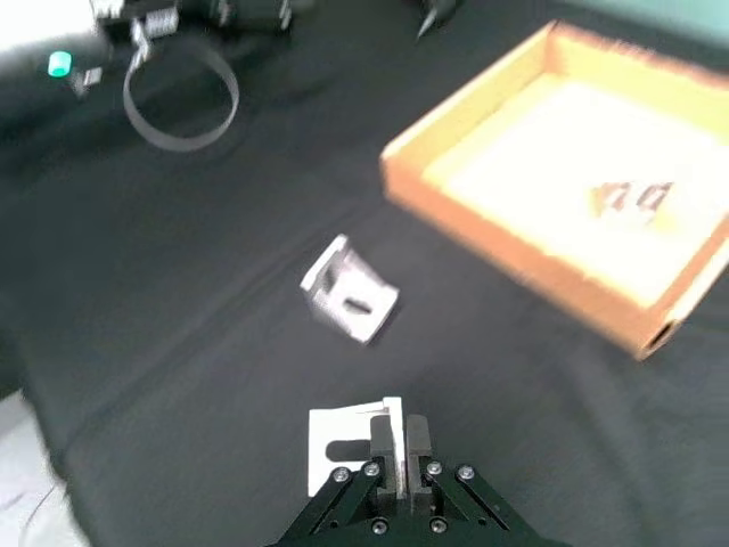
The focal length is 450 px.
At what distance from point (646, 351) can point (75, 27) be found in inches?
15.95

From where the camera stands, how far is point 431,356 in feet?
0.854

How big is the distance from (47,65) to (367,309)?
0.902ft

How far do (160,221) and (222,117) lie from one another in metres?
0.128

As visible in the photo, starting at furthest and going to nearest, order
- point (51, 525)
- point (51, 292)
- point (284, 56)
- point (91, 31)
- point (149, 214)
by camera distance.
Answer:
point (51, 525)
point (284, 56)
point (149, 214)
point (51, 292)
point (91, 31)

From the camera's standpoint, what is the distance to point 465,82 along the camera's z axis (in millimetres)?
407

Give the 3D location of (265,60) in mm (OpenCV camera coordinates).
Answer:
(-101, -222, 464)

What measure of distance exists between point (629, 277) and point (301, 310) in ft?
0.672

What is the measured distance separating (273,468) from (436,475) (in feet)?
0.428

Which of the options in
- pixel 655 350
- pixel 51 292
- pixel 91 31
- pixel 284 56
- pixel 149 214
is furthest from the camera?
pixel 284 56

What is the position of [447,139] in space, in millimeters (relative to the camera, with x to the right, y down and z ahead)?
(65, -104, 347)

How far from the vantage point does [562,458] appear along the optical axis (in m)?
0.222

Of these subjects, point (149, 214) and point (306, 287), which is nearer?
point (306, 287)

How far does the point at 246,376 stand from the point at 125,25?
0.254 m

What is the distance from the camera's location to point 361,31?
1.572 feet

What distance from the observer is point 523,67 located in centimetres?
37.2

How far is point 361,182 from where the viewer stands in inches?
13.67

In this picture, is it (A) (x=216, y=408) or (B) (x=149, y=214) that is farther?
(B) (x=149, y=214)

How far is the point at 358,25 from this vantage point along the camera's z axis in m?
0.486

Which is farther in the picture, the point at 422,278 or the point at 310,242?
the point at 310,242

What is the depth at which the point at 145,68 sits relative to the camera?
0.476 meters

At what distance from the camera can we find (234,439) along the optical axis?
0.806ft

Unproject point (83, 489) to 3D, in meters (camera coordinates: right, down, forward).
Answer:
(-0.151, 0.116, 0.240)
